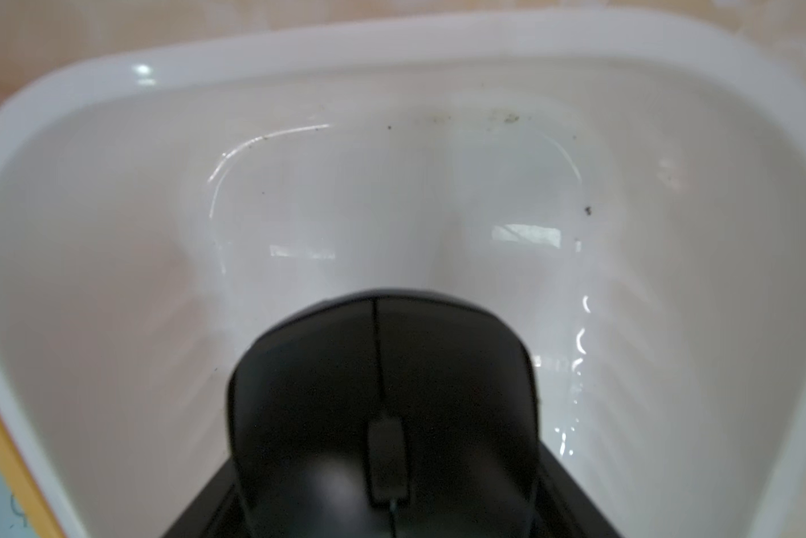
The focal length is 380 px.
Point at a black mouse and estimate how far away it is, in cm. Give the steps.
Position in the image: (363, 435)
Edge pixels: (230, 443), (537, 443)
Span in the image = 537 - 230 = 307 px
Physical span ≈ 5.4 cm
Depth = focal length * physical span / span in the image = 380 * 5.4 / 307 = 6.7 cm
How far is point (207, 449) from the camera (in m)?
0.147
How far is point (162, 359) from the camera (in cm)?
12.5
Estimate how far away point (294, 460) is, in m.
0.063
